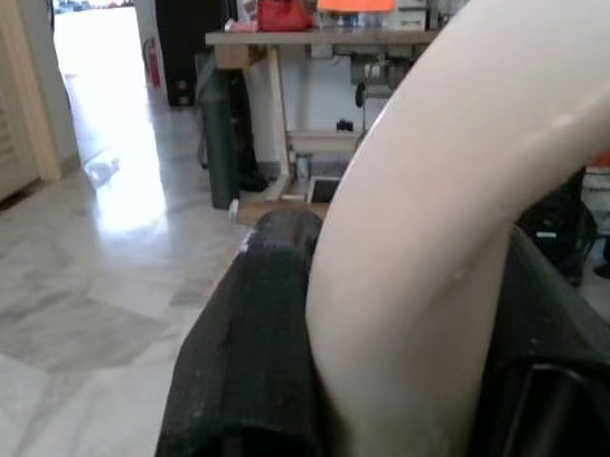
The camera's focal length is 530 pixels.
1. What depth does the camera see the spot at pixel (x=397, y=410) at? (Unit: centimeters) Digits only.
5.9
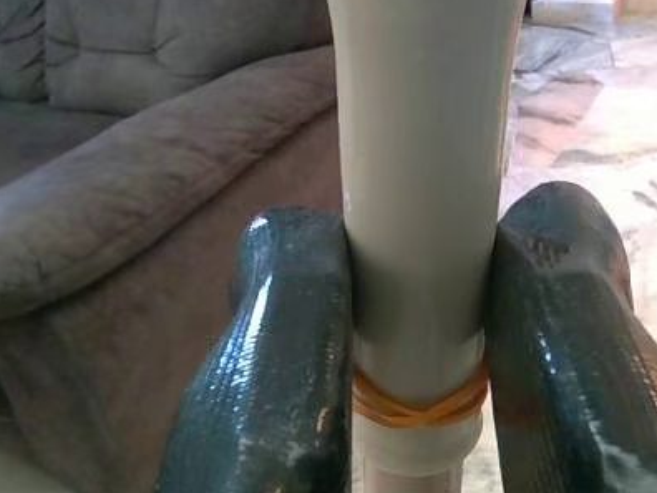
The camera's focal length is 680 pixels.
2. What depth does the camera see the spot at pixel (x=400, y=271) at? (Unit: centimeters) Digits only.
8.6
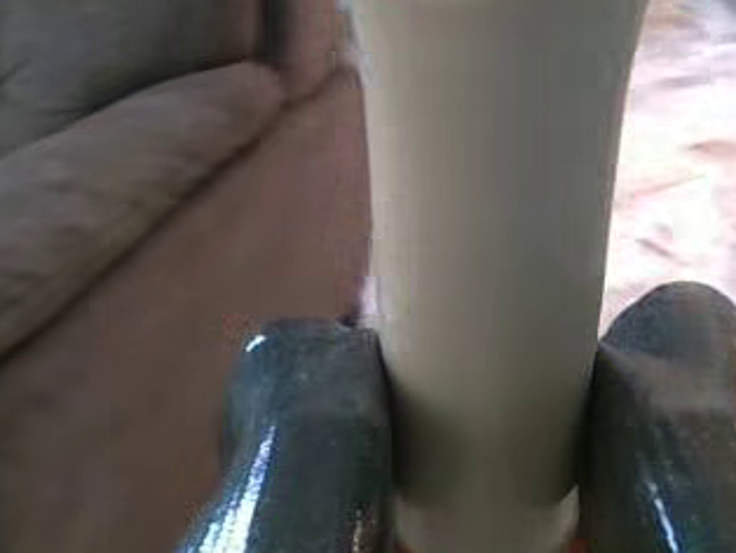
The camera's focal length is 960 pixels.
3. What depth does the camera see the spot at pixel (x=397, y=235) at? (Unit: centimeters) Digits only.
8.1
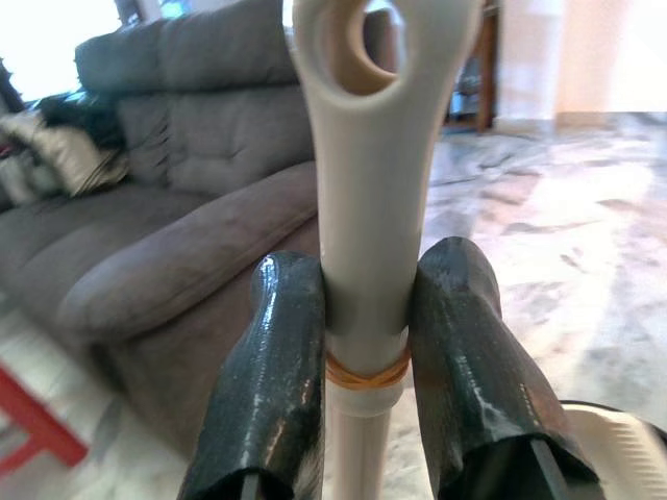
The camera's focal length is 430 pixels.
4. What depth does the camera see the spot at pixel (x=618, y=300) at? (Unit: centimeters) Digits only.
118.4
